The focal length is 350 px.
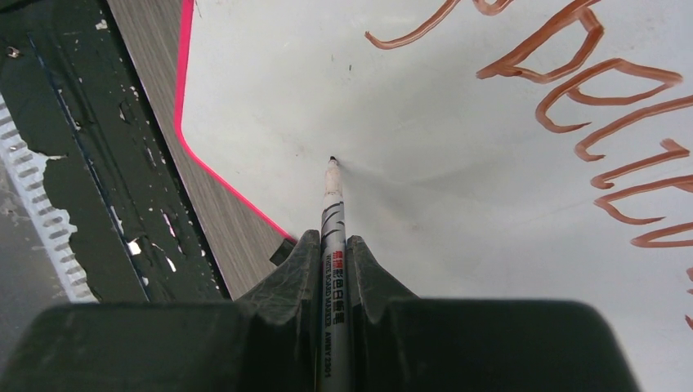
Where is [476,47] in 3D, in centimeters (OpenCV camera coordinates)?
(4.5, -5.1, 11.7)

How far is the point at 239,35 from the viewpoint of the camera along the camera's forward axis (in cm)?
16.4

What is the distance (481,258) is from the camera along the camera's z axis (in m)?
0.176

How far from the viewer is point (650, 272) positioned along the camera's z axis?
0.134 m

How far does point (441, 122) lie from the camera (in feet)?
0.461

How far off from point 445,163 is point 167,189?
0.231 metres

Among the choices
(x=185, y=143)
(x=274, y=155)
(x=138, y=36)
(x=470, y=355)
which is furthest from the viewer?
(x=138, y=36)

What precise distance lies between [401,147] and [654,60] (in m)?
0.087

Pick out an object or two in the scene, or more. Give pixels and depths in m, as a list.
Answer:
- written letters [588, 90]: 0.108 m
- whiteboard marker [333, 208]: 0.151 m

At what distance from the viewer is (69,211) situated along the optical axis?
290 mm

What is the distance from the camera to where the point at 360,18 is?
130 mm

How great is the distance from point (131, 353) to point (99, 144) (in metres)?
0.314

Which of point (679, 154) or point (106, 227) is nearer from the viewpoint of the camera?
point (679, 154)

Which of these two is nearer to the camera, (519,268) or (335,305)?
(335,305)

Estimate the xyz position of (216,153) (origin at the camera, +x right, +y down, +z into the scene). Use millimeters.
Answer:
(-85, -32, 239)

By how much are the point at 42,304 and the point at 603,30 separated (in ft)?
1.347

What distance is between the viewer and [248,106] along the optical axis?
192mm

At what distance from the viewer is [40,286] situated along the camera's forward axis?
29.9cm
